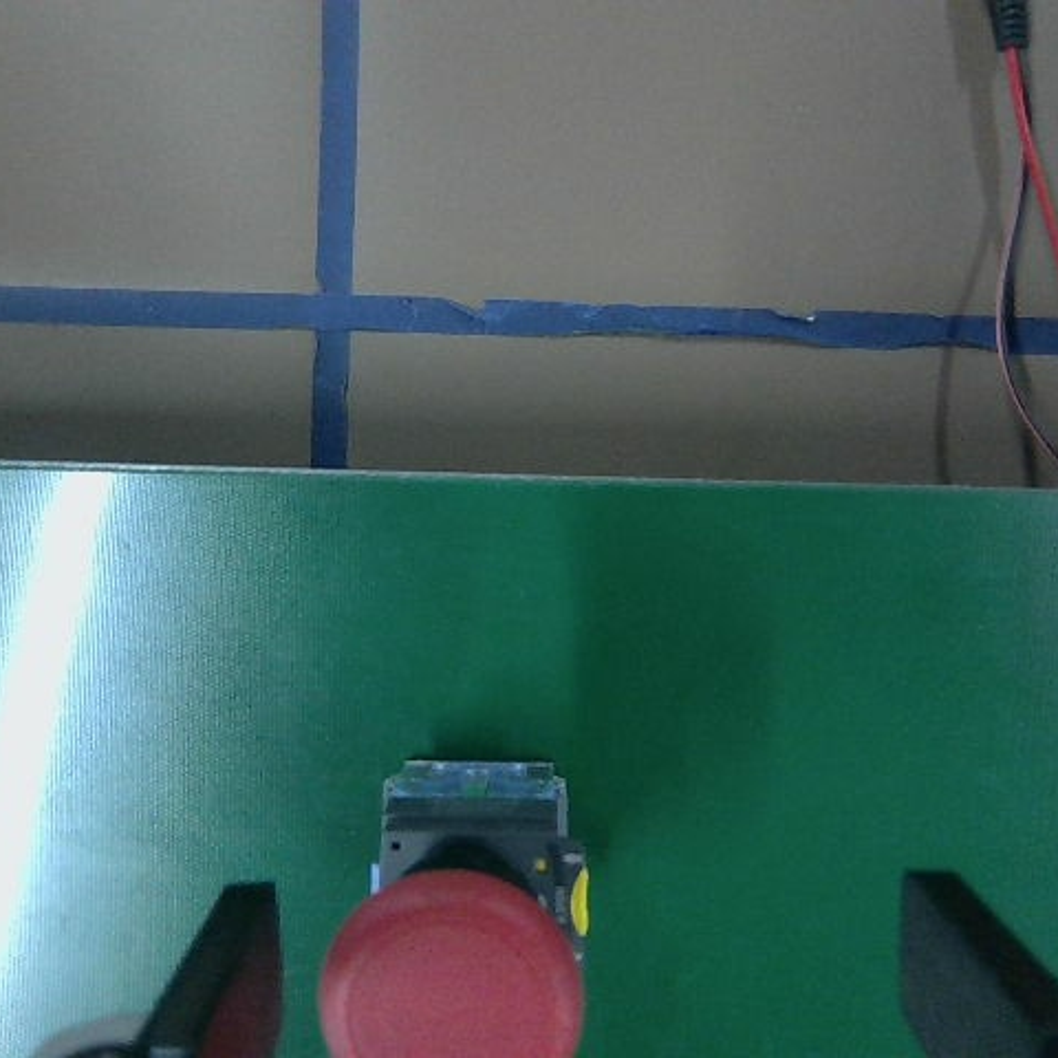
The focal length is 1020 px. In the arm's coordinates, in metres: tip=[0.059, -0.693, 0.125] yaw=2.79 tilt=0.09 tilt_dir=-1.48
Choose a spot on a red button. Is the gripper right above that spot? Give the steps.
Red button: at (446, 968)
Where the gripper would land: (577, 818)
Gap right in the picture: about -0.022 m
Gap up in the picture: about -0.011 m
Picture right, in the arm's axes = (cos(yaw), sin(yaw)) = (cos(2.79), sin(2.79)) = (-0.939, 0.344)
Picture up, in the arm's axes = (-sin(yaw), cos(yaw)) = (-0.344, -0.939)
Move = gap right * picture right + gap up * picture up = -0.022 * (-0.939, 0.344) + (-0.011) * (-0.344, -0.939) = (0.024, 0.003) m
Target = tip + move = (0.059, -0.693) + (0.024, 0.003) = (0.083, -0.690) m
Length of the move = sqrt(0.024^2 + 0.003^2) = 0.024 m
Lined up (within 0.02 m)? 0.024 >= 0.02, so no
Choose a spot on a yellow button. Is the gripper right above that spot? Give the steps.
Yellow button: at (583, 880)
Where the gripper would land: (577, 818)
Gap right in the picture: about 0.001 m
Gap up in the picture: about -0.012 m
Picture right, in the arm's axes = (cos(yaw), sin(yaw)) = (cos(2.79), sin(2.79)) = (-0.939, 0.344)
Picture up, in the arm's axes = (-sin(yaw), cos(yaw)) = (-0.344, -0.939)
Move = gap right * picture right + gap up * picture up = 0.001 * (-0.939, 0.344) + (-0.012) * (-0.344, -0.939) = (0.003, 0.012) m
Target = tip + move = (0.059, -0.693) + (0.003, 0.012) = (0.062, -0.681) m
Length of the move = sqrt(0.003^2 + 0.012^2) = 0.012 m
Lined up (within 0.02 m)? 0.012 < 0.02, so yes
